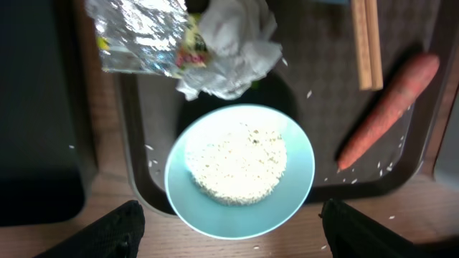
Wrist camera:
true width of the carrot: 0.023 metres
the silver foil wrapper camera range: 0.168 metres
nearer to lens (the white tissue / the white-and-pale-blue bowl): the white tissue
